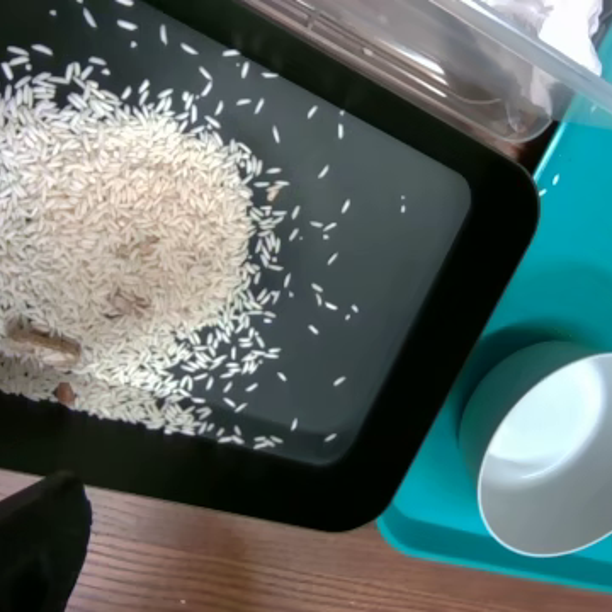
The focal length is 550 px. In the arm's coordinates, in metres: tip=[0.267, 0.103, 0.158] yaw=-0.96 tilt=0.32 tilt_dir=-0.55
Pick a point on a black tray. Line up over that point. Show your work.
Black tray: pixel (430, 238)
Going straight down, the gripper lands at: (244, 266)
Offset right in the image ≈ 0.090 m
Offset up in the image ≈ 0.008 m
Image right, in the arm's axes = (cos(yaw), sin(yaw)) = (cos(-0.96), sin(-0.96)) = (0.574, -0.819)
Image up, in the arm's axes = (-sin(yaw), cos(yaw)) = (0.819, 0.574)
Move = offset right × image right + offset up × image up = 0.090 × (0.574, -0.819) + 0.008 × (0.819, 0.574) = (0.058, -0.069) m
Target = tip + move = (0.267, 0.103) + (0.058, -0.069) = (0.325, 0.034) m
Length of the move = √(0.058² + (-0.069)²) = 0.090 m
Lined up already (within 0.02 m)? 0.090 ≥ 0.02, so no
